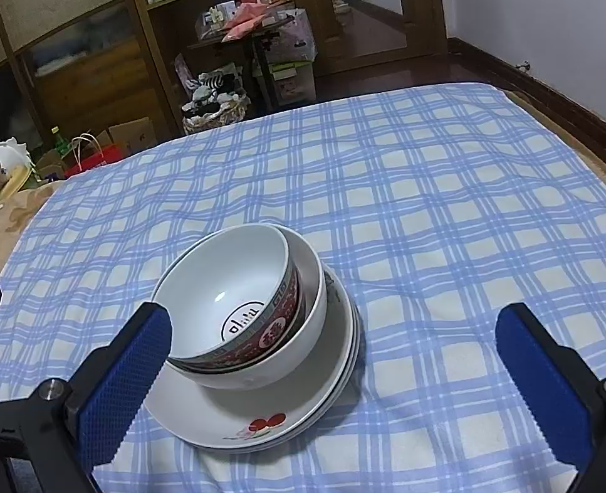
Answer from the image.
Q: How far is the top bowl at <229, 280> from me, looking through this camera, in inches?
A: 11.7
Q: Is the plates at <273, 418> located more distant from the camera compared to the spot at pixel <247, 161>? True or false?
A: false
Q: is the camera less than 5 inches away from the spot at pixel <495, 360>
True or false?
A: false
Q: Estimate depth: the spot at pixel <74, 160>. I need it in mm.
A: 1206
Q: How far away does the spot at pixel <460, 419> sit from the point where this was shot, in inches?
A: 8.6
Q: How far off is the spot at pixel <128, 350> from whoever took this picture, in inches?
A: 3.3
